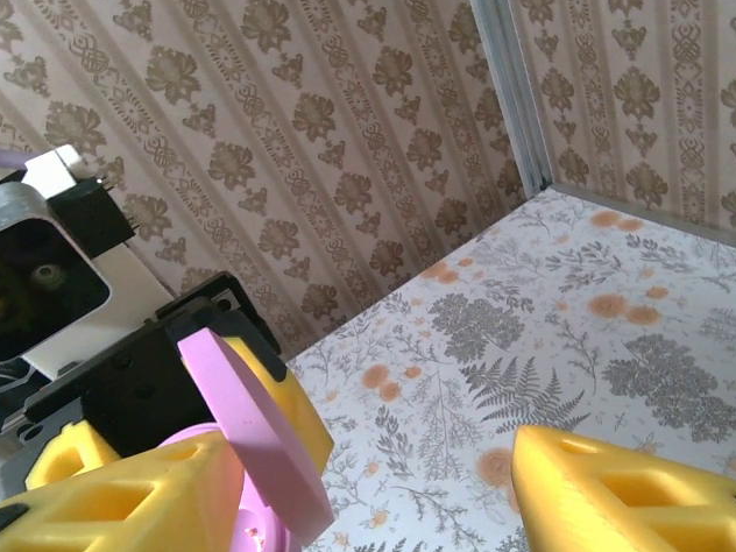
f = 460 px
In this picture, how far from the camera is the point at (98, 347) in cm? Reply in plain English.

The depth at the point at (98, 347) is 17.6 cm.

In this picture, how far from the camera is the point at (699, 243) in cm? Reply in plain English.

The depth at the point at (699, 243) is 55.0 cm.

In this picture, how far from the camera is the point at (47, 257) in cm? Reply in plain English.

The depth at the point at (47, 257) is 13.2 cm.

